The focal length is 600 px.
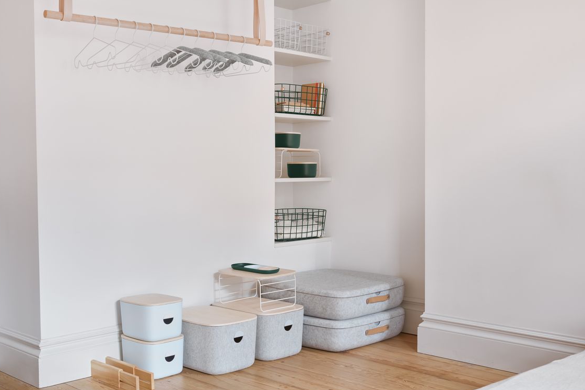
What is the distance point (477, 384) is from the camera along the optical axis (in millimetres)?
2553

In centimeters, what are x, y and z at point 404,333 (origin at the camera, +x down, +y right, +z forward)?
(81, 66, 351)

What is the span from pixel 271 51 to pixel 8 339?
204 centimetres

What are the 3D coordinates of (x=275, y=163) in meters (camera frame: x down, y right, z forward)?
(-0.21, -0.11, 3.98)

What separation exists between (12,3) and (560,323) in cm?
280

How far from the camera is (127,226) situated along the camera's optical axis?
283 cm

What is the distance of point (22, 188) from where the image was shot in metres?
2.64

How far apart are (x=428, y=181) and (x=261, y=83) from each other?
1099 mm

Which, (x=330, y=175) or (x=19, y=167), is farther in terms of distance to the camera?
(x=330, y=175)

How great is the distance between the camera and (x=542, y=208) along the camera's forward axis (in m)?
2.64

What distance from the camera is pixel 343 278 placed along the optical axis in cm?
342

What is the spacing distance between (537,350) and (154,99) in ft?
6.99

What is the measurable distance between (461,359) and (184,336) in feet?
4.40

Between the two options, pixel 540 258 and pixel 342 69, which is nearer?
pixel 540 258

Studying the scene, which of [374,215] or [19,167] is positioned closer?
[19,167]

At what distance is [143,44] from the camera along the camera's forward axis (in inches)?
114

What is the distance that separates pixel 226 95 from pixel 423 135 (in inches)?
44.8

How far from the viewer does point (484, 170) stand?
9.24 feet

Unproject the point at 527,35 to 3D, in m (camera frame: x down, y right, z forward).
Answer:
(-0.72, 1.06, 2.69)

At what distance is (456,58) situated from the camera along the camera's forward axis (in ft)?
9.58

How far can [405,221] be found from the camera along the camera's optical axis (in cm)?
349
